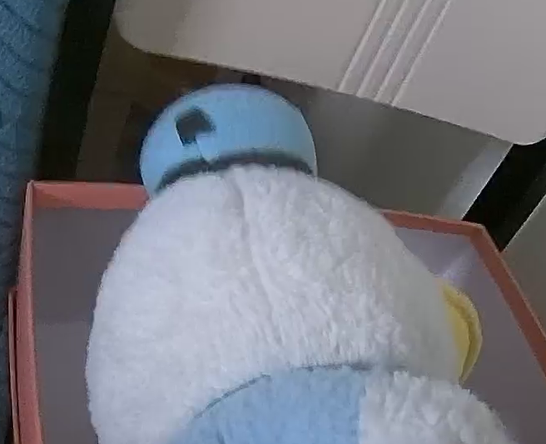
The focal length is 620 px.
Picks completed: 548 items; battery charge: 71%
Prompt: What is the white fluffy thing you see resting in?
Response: It is in an open box with a pinkish-orange rim and a greyish inside.

Prompt: What's the 3D distance the duck at x=280, y=322 to the surface at x=185, y=356 (centimetres)? Just the number.
Response: 2.1

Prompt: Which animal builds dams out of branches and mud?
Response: The beaver.

Prompt: Would you say the surface at x=286, y=358 lies more than 20 cm from where the camera is? Write 1 for yes and 0 for no.
Response: 0

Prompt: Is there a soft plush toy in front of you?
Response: Yes, there is.

Prompt: Estimate the distance between the camera and the duck at x=280, y=322. Use centimetres. Just the number.
Response: 12.5

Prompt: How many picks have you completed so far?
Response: I have completed 548 picks so far.

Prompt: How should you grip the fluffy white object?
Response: Close the gripper gently around its soft body so the fabric isn't pinched or torn.

